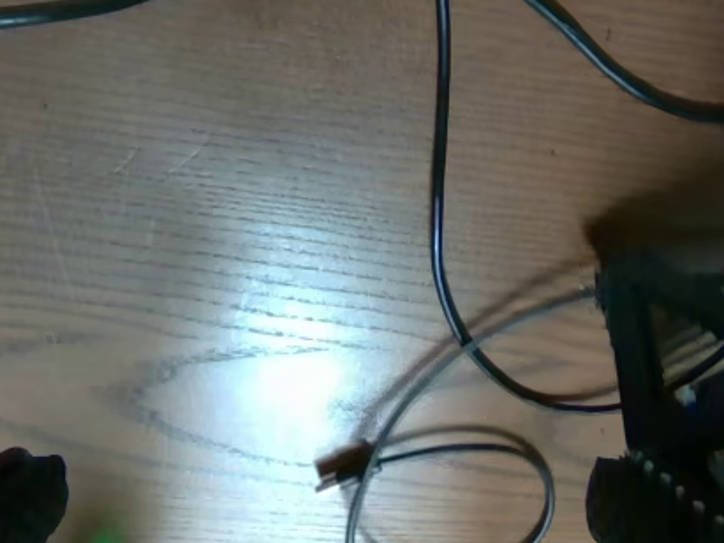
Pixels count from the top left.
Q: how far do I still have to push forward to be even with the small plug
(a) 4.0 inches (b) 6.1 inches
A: (b)
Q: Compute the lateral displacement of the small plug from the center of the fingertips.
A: Right 0.2 inches
